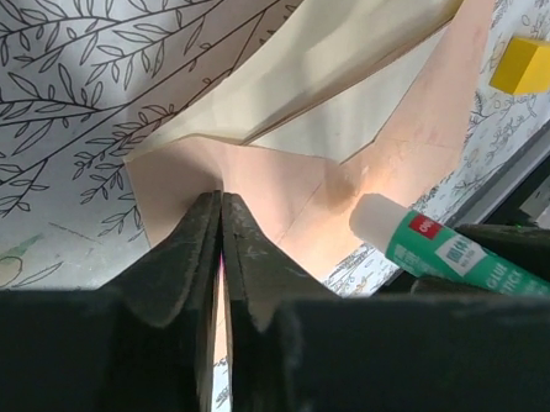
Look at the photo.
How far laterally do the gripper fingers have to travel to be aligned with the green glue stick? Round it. right 7 cm
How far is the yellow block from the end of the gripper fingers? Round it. approximately 18 cm
